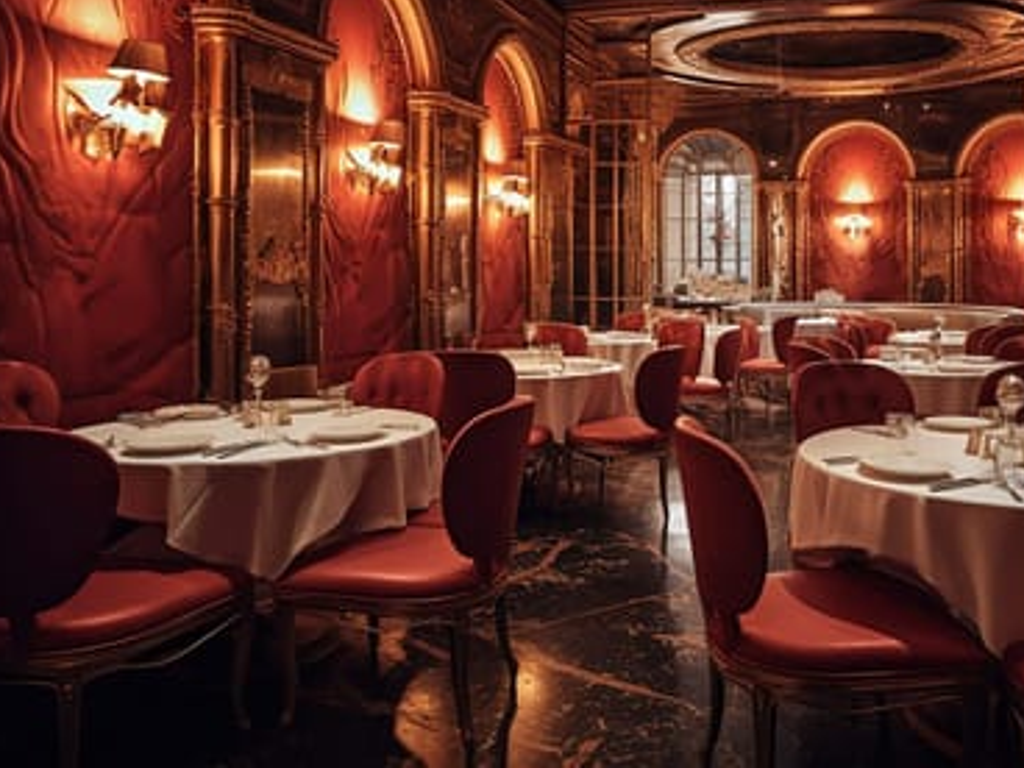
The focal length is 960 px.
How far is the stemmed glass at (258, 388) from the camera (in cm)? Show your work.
Opposite edges: (268, 358), (254, 419)
Physical span parallel to the image plane ≈ 20.8 cm
Span in pixels = √((268 - 254)² + (419 - 358)²) = 63 px
Distance from the camera = focal length × physical span / span in pixels = 960 × 20.8 / 63 = 317.0 cm
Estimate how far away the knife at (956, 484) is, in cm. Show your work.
Opposite edges: (929, 488), (989, 478)
Physical span parallel to the image plane ≈ 14.8 cm
Span in pixels = √((989 - 929)² + (488 - 478)²) = 61 px
Distance from the camera = focal length × physical span / span in pixels = 960 × 14.8 / 61 = 232.9 cm
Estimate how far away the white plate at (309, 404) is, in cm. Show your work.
Opposite edges: (279, 406), (338, 403)
Physical span parallel to the image plane ≈ 21.6 cm
Span in pixels = √((338 - 279)² + (406 - 403)²) = 59 px
Distance from the camera = focal length × physical span / span in pixels = 960 × 21.6 / 59 = 351.5 cm
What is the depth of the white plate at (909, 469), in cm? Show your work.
Opposite edges: (858, 469), (948, 469)
Physical span parallel to the image plane ≈ 22.5 cm
Span in pixels = 948 - 858 = 90 px
Distance from the camera = focal length × physical span / span in pixels = 960 × 22.5 / 90 = 240.0 cm
